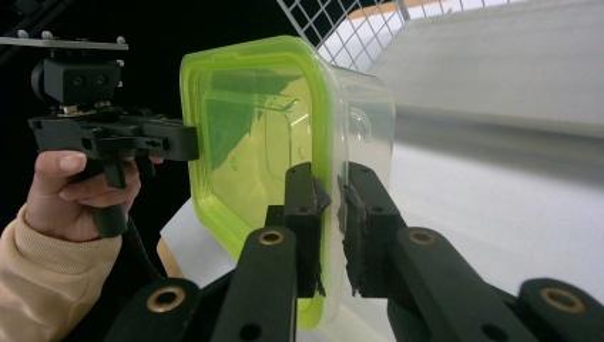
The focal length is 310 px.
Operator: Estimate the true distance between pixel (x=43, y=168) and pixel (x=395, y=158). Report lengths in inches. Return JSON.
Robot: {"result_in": 11.7}
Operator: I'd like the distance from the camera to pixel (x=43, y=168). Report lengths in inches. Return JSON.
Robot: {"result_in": 8.9}
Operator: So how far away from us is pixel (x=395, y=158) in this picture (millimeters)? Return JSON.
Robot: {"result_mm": 309}
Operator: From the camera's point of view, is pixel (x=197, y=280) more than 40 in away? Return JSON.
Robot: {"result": false}
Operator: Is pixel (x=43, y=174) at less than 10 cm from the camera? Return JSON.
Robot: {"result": false}
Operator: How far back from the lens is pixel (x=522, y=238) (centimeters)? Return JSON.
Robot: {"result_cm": 20.4}
